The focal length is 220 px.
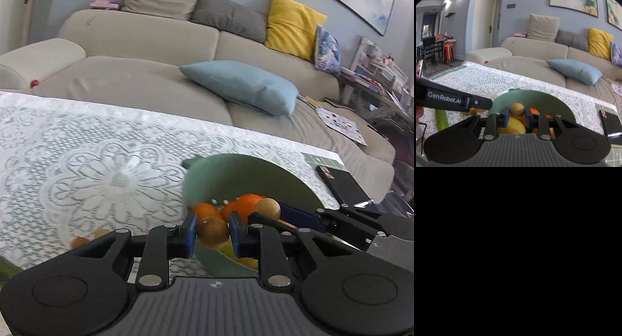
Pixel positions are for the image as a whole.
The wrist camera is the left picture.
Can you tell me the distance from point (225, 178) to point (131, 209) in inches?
5.60

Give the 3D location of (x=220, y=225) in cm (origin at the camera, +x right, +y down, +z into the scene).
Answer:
(0.9, 3.8, 14.2)

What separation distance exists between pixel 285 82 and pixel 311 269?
0.924 meters

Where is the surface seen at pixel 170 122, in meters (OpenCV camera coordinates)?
(-0.091, -0.109, 0.525)

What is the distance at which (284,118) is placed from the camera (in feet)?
2.589

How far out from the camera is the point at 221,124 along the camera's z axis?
1.967 ft

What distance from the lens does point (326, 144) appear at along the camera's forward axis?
2.529 ft

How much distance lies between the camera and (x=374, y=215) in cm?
14.9

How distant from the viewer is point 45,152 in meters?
0.318

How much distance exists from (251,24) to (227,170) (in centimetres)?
123.0

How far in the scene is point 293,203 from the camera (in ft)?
1.020

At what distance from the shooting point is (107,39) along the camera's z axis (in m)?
0.991

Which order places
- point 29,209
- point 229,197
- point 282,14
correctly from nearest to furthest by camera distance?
point 29,209 < point 229,197 < point 282,14

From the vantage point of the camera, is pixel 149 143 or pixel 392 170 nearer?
pixel 149 143

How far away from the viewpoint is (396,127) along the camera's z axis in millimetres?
1150

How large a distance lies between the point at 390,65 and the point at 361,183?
139.1 cm

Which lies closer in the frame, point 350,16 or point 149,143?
point 149,143
